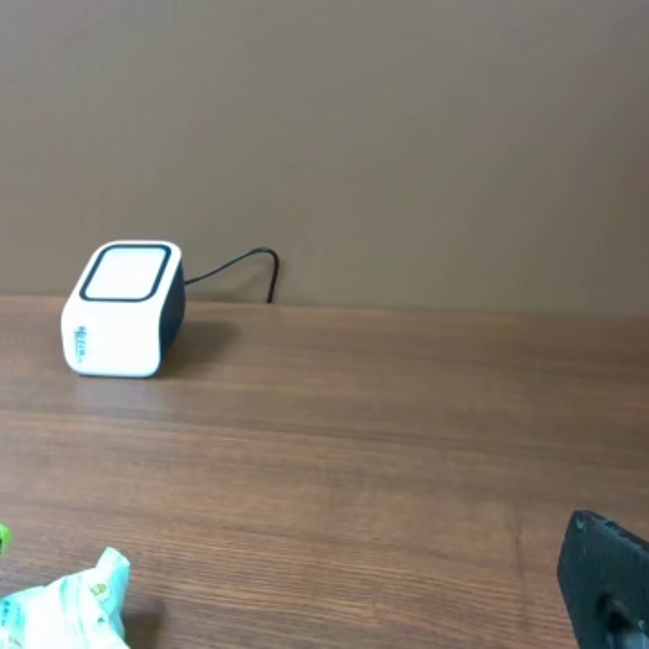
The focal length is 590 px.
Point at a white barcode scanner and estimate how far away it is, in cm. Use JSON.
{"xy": [123, 314], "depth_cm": 49.2}
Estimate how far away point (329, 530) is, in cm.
34.3
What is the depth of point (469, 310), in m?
0.605
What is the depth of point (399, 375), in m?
0.495
